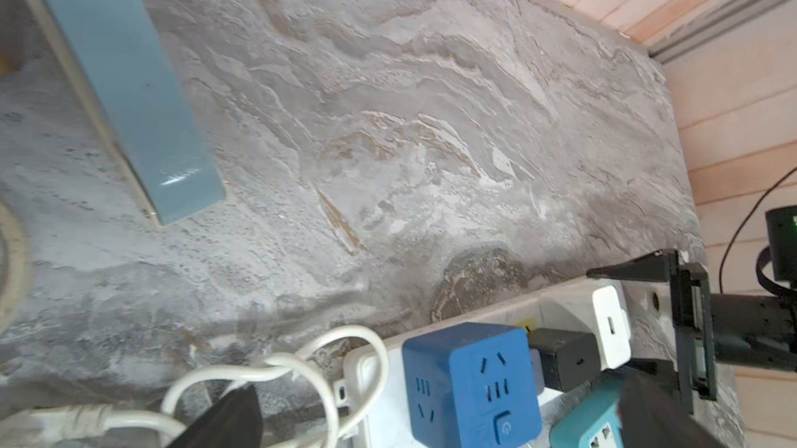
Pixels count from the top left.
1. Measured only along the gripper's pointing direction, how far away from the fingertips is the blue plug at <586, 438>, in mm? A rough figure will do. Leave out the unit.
138
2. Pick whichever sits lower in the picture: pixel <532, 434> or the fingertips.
pixel <532, 434>
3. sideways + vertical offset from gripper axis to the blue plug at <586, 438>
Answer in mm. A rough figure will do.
right by 128, down by 246
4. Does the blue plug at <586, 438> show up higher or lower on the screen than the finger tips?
lower
